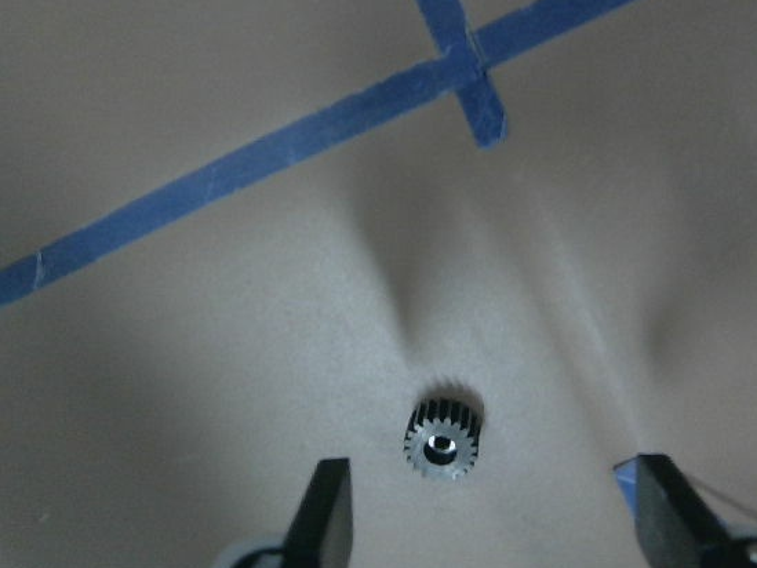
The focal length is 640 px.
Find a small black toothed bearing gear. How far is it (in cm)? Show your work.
Position in the image: (443, 426)
Edges: (438, 477), (445, 399)
Span in pixels = sqrt((445 - 438)^2 + (477 - 399)^2) = 78 px
True span ≈ 2.2 cm
Depth = focal length * true span / span in pixels = 640 * 2.2 / 78 = 18.1 cm
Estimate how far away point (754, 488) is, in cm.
19.0
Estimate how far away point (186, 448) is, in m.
0.203
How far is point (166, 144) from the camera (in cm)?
17.6
